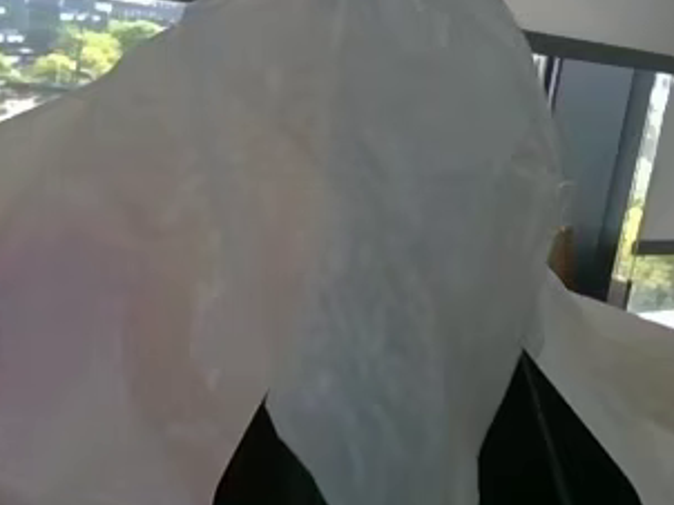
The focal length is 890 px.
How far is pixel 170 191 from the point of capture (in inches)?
4.42

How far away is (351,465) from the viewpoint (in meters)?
0.063

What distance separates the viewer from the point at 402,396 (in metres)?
0.066

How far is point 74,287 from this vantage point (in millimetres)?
119

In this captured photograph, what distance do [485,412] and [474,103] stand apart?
30 millimetres

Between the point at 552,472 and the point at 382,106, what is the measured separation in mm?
35

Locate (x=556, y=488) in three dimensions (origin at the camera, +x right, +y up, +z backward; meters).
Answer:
(0.016, -0.017, -0.066)

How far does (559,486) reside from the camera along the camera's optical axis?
0.066 m

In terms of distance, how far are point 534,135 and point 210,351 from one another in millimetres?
49

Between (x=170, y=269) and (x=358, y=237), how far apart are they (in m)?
0.048

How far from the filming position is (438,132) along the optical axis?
0.262 feet

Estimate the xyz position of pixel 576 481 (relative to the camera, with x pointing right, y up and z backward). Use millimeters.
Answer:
(18, -17, -66)

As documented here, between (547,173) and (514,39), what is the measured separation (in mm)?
18

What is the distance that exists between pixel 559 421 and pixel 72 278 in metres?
0.073

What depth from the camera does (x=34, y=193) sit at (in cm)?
11.8

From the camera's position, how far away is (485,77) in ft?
0.283

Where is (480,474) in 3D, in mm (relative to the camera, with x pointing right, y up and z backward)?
(11, -17, -69)

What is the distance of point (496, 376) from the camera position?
72mm
